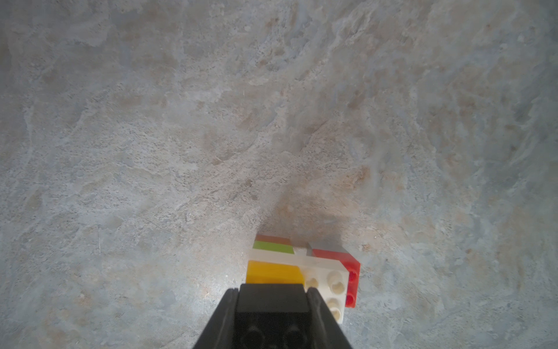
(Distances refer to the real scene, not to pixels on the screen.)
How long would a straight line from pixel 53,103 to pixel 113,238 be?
about 13.2 cm
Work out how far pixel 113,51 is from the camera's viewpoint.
about 18.2 cm
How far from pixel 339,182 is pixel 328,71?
about 9.5 cm
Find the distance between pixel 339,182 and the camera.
about 18.0 cm
